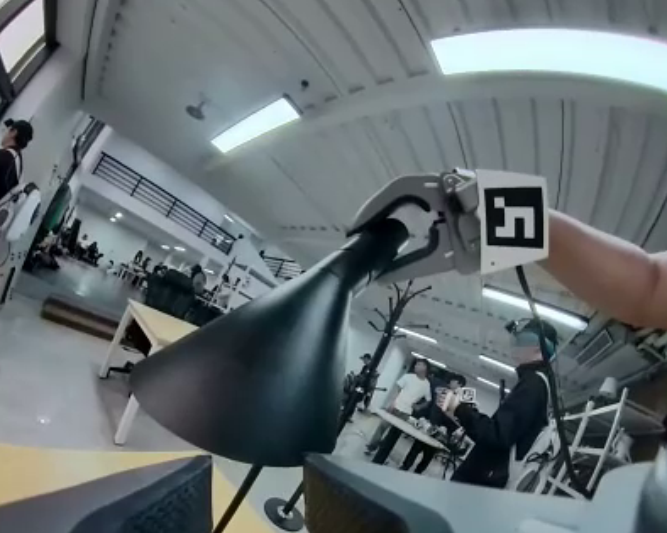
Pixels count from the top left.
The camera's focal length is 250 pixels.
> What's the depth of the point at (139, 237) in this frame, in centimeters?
450.3 centimeters
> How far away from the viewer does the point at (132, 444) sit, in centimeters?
95.8 centimeters
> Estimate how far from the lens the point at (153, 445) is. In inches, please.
42.1 inches
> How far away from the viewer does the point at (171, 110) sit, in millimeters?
2521 millimeters
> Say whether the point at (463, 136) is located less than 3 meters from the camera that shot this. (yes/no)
yes
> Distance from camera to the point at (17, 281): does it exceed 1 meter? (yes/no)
yes
